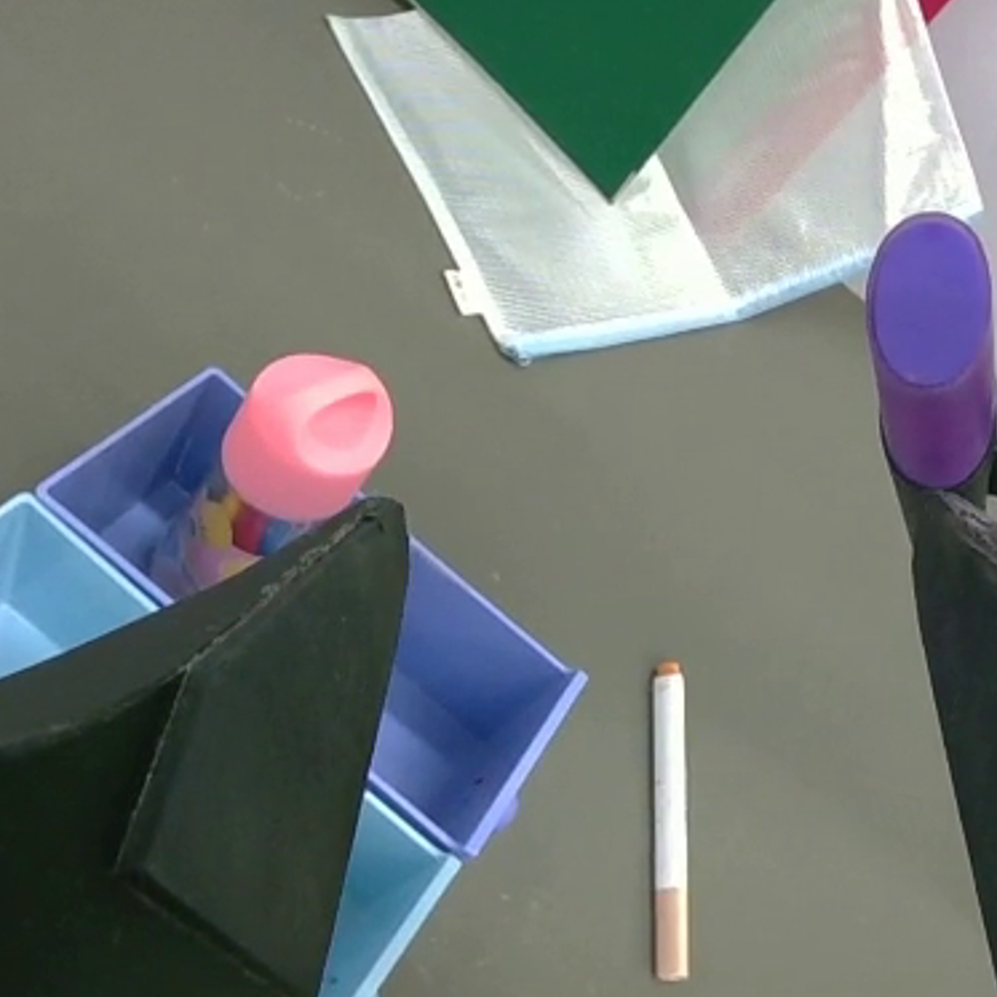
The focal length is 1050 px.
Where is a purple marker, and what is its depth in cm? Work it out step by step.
Pixel: (928, 295)
Edges: (874, 362), (992, 355)
Size in pixels = sqrt((992 - 874)^2 + (362 - 355)^2) = 118 px
Actual size ≈ 1.4 cm
Depth = focal length * actual size / size in pixels = 1050 * 1.4 / 118 = 12.5 cm
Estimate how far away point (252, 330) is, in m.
0.455
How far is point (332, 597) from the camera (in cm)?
11.8
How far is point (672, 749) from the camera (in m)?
0.435
